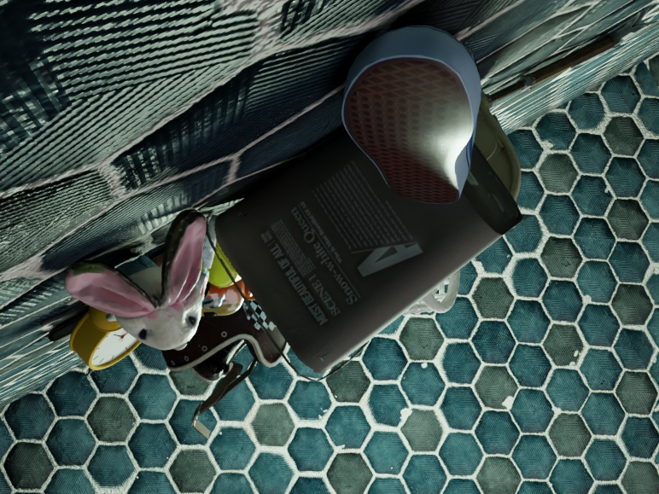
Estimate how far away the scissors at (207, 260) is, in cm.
83.8
